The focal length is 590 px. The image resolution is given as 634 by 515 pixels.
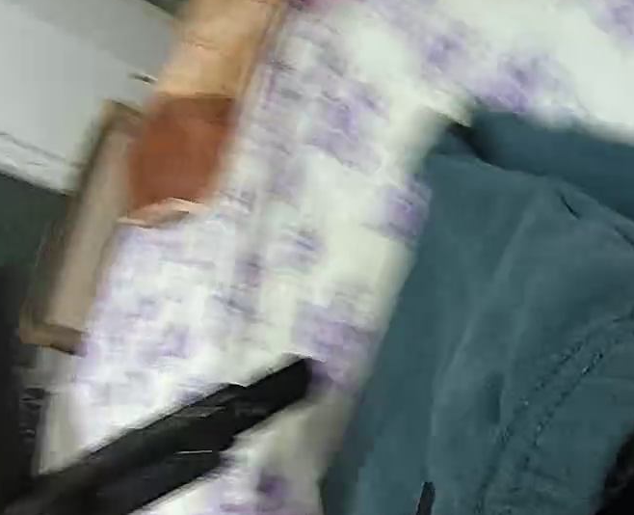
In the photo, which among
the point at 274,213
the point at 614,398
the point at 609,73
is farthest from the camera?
the point at 274,213

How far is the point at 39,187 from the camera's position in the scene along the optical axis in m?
1.447

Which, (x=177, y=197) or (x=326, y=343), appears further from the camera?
(x=177, y=197)

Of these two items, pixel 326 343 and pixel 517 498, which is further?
pixel 326 343

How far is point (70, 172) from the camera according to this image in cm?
148.4

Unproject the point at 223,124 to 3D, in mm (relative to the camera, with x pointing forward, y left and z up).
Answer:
(614, 104, 139)

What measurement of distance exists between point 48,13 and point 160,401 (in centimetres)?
129.0

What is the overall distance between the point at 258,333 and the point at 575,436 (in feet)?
1.153

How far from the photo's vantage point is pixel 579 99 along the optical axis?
9.22 inches

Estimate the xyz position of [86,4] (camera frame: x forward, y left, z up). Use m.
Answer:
(1.443, 0.674, 0.690)

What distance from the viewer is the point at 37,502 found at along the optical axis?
164 millimetres

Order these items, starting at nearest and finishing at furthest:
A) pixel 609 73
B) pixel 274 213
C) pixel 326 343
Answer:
1. pixel 609 73
2. pixel 326 343
3. pixel 274 213

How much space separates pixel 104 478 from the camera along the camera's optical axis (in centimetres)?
17.3

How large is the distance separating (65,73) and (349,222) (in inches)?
54.29

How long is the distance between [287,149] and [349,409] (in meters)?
0.256

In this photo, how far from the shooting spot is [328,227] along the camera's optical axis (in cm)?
38.7

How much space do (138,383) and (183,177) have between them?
0.235 metres

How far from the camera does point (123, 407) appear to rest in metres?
0.697

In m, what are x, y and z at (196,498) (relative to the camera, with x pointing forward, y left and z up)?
(0.436, 0.104, -0.180)

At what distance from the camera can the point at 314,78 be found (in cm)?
50.2

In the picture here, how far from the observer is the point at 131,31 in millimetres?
1522

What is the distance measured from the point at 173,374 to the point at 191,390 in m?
0.059

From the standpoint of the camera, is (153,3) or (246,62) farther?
(153,3)
